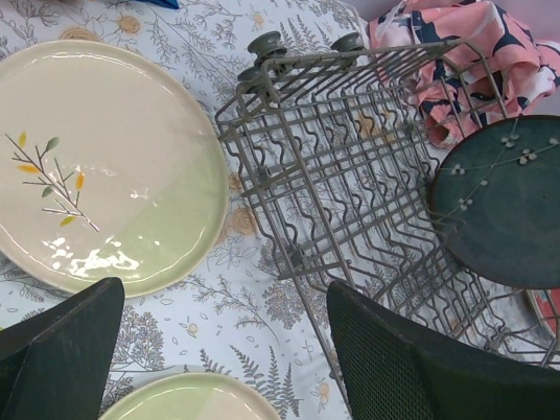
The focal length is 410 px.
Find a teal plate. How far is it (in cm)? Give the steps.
Location: (499, 188)
Endpoints: (498, 122), (498, 282)
Span in the image = 282 − 122 = 160 px
True span ≈ 20.4 cm
Distance from the camera = focal length × true span ÷ span in the image = 410 × 20.4 ÷ 160 = 52.3 cm
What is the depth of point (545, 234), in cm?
48.7
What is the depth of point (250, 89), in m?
0.361
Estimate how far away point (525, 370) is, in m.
0.069
